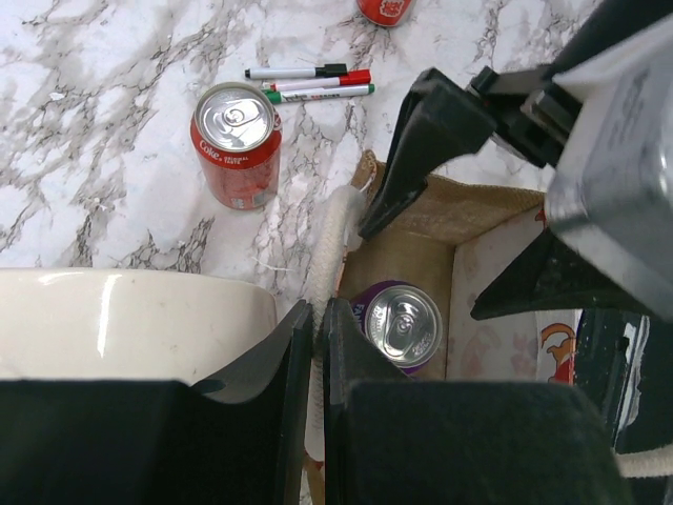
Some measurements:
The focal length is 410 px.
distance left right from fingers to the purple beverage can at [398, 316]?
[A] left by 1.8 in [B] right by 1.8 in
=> B
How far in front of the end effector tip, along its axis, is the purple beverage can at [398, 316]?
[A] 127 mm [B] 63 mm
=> B
